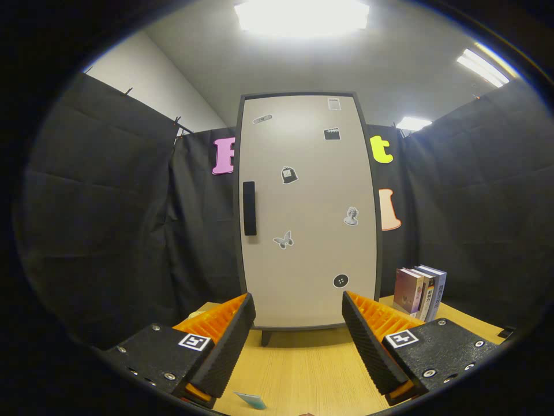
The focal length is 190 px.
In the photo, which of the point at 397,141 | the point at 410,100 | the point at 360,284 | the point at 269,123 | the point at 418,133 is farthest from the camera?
the point at 410,100

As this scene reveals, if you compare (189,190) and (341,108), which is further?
(189,190)

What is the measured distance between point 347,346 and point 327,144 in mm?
649

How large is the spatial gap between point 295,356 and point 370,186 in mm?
571

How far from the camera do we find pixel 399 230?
3.640 ft

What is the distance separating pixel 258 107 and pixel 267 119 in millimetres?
66

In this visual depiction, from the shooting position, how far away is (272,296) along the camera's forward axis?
40.0cm

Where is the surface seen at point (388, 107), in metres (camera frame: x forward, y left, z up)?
(1.909, -1.451, 1.617)

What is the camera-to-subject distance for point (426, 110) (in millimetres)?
1676

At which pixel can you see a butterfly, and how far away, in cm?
[284, 241], 41.8 cm

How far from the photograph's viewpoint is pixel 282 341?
457mm

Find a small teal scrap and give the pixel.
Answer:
[249, 399]

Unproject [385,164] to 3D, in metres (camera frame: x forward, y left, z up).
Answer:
(1.232, -0.807, 0.393)

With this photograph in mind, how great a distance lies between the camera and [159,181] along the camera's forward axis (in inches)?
45.07

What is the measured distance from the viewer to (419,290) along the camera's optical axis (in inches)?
13.27

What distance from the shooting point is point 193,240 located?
43.62 inches

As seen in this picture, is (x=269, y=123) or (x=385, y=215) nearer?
(x=269, y=123)

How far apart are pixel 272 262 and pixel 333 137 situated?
0.383 metres

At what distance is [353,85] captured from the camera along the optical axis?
165.2 cm

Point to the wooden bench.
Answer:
(307,363)
